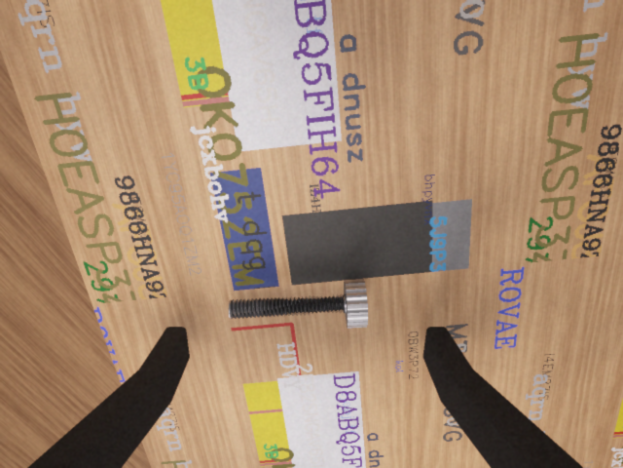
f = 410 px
Please report the distance between the fingertips and the point at (491, 125). (Unit: cm)
Answer:
10.9 cm.
Please report the distance between the fingertips and the bolt near (326, 304). (Unit: cm)
Answer:
2.0 cm.
Please report the distance between the fingertips and the point at (541, 116). (Unit: cm)
Answer:
12.3 cm.
Please report the distance between the fingertips and the point at (29, 85). (Unit: cm)
Answer:
13.8 cm.
